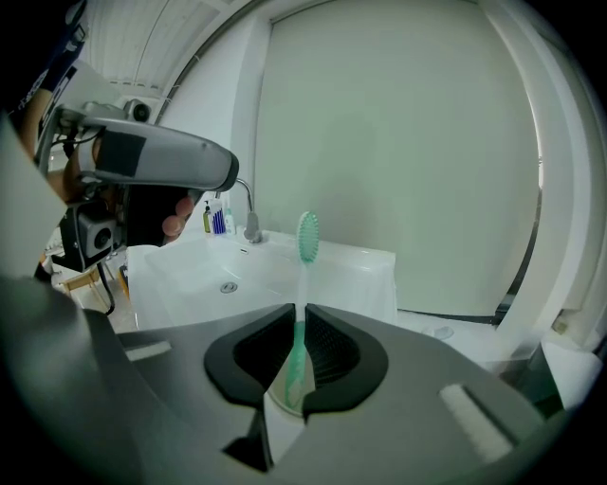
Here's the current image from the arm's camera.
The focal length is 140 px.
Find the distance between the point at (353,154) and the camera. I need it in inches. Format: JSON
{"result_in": 21.8}
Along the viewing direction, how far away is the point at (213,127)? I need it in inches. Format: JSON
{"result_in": 26.6}
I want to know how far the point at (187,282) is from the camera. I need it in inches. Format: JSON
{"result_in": 20.4}
